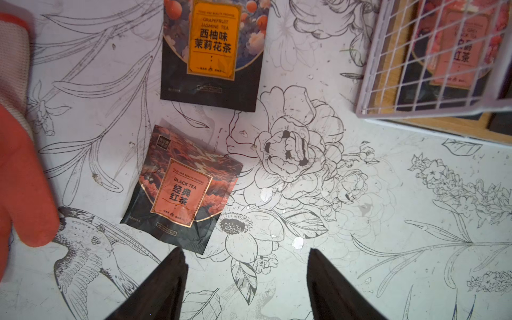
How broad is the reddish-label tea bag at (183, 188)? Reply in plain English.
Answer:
I'd put it at 7.4 cm.
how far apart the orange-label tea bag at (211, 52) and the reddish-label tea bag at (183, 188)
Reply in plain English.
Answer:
That's roughly 10.5 cm.
